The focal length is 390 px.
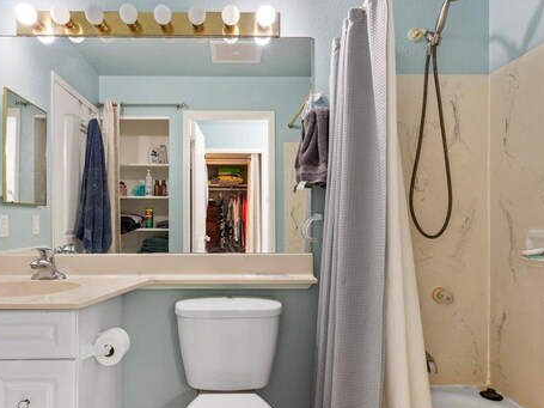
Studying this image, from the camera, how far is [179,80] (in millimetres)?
1777

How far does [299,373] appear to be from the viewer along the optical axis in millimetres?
1803

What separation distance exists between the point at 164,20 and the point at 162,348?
57.2 inches

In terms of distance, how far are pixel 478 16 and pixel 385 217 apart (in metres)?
1.18

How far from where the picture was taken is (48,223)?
1717mm

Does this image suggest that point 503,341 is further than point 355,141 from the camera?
Yes

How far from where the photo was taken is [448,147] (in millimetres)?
1849

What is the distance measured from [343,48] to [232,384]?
4.53ft

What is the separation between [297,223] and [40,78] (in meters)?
1.36

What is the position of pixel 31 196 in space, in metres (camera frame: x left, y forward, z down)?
(1.11, 1.72, -0.03)

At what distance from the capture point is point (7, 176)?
1.69m

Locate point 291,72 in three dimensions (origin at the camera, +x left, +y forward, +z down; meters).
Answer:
(-0.08, 1.82, -0.59)

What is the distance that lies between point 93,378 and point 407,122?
1.66 meters

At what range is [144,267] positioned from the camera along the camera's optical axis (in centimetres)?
173

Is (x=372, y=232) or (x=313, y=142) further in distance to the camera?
(x=313, y=142)

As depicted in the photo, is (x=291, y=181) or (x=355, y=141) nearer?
(x=355, y=141)

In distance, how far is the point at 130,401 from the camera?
1733 millimetres

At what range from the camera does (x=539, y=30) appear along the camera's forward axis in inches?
61.8

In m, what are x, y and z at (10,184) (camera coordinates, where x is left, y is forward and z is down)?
(1.20, 1.70, -0.09)

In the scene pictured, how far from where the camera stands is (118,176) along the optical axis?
5.74ft

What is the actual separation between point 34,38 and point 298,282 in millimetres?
1623
